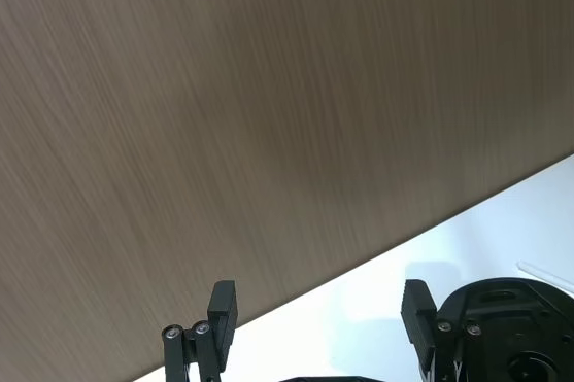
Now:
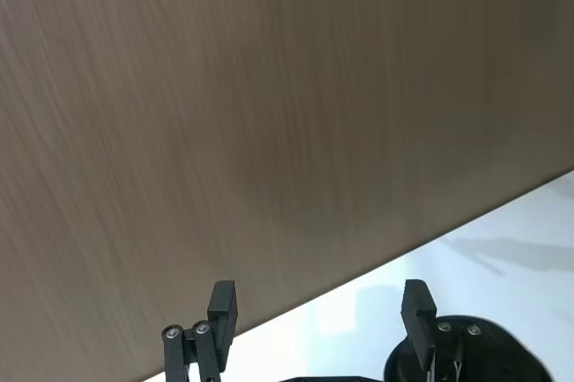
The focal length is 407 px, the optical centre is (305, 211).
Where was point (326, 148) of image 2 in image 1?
[352, 108]
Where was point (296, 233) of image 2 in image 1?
[325, 201]
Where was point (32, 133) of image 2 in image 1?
[39, 108]
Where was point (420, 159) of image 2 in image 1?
[460, 114]
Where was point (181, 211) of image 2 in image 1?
[201, 183]
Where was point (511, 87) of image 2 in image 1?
[564, 25]
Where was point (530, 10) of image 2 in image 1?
out of view
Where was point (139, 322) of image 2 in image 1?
[167, 300]
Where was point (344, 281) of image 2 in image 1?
[382, 252]
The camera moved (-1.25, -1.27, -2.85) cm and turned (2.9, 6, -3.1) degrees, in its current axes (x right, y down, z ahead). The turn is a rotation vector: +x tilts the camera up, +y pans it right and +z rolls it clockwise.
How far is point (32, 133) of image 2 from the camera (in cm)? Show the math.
In image 1: (39, 108)
Lens distortion: small
Without the rotation = (39, 108) rotated by (-2.9, -6, 3.1) degrees = (-16, 106)
Disparity in x = -16 − 32 = -48 px
Pixels from centre = -16 − 305 = -321 px
Depth = (focal length × move right − pixels from centre × move ahead) ÷ disparity = (407 × (-1.25) − (-321) × (-2.85)) ÷ (-48) = (-508.75 − 914.85) ÷ (-48) = -1423.6 ÷ (-48) = 29.7 cm
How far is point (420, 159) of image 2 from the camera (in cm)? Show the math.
In image 1: (460, 114)
Lens distortion: small
Without the rotation = (460, 114) rotated by (-2.9, -6, 3.1) degrees = (416, 145)
Disparity in y = 145 − 159 = -14 px
Pixels from centre = 145 − 211 = -66 px
Depth = (focal length × move down − pixels from centre × move ahead) ÷ disparity = (407 × (-1.27) − (-66) × (-2.85)) ÷ (-14) = (-516.89 − 188.1) ÷ (-14) = -704.99 ÷ (-14) = 50.4 cm
